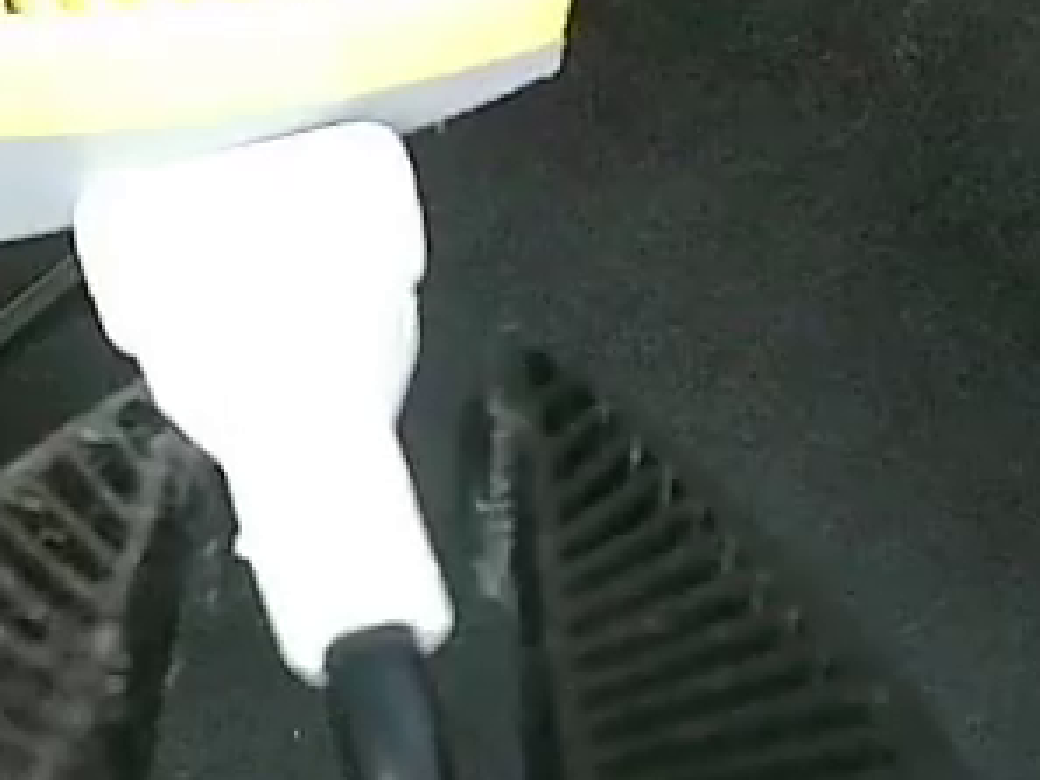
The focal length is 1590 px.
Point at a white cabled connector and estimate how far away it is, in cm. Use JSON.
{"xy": [257, 271], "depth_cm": 11.5}
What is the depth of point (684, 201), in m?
0.265
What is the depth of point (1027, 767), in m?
0.280
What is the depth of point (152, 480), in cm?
11.4
